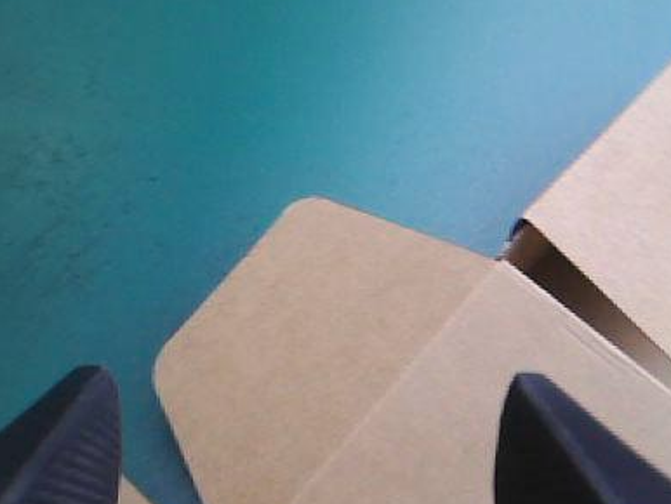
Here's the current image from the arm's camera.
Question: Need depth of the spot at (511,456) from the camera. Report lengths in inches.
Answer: I'd estimate 4.6 inches.

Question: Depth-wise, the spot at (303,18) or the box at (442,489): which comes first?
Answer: The box at (442,489), by the look of it.

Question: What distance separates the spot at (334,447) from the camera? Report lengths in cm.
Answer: Roughly 37.9 centimetres from the viewpoint.

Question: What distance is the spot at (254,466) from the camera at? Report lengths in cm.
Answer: 39.0 centimetres.

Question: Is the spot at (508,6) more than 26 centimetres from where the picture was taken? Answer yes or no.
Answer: yes

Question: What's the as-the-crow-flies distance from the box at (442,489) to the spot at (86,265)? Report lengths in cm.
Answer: Looks like 23.2 centimetres.

